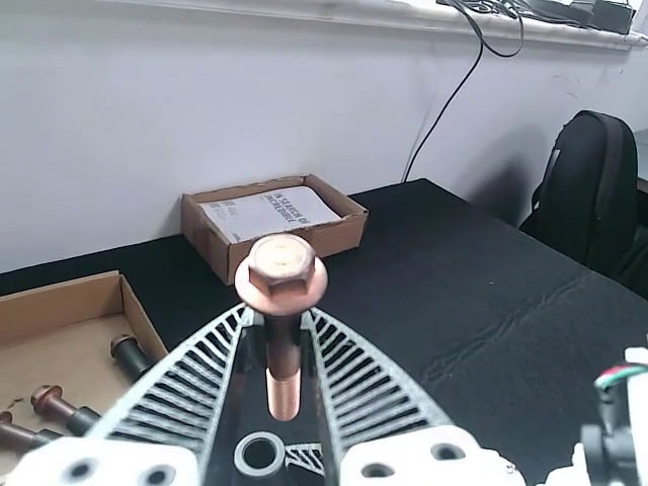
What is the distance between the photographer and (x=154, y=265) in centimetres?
47.7

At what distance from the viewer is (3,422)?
29.4 cm

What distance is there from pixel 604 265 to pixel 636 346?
553mm

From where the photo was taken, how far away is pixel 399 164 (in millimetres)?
739

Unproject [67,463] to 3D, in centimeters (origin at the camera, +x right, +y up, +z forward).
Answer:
(-4.0, -3.4, 7.2)

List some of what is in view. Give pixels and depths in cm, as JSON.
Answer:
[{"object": "copper bolt", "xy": [279, 303], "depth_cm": 10.7}, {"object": "upright black sleeve", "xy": [261, 454], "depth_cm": 16.7}, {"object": "cardboard box", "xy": [61, 303], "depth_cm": 37.2}, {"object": "dark backpack", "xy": [588, 192], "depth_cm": 82.0}]

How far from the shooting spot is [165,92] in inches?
17.27

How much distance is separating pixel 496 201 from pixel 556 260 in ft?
1.441

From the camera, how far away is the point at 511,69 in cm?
80.5

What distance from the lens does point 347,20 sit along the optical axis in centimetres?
51.6

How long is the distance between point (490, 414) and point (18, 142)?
1.499ft

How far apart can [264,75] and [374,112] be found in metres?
0.195

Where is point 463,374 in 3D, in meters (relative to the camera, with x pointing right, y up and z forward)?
(0.128, -0.120, 0.423)

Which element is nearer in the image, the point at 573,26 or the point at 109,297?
the point at 109,297

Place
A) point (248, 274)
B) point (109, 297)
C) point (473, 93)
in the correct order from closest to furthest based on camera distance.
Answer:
point (248, 274) → point (109, 297) → point (473, 93)

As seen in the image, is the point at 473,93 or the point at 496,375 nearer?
the point at 496,375

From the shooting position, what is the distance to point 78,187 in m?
0.433

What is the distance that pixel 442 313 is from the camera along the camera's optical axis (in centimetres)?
49.3
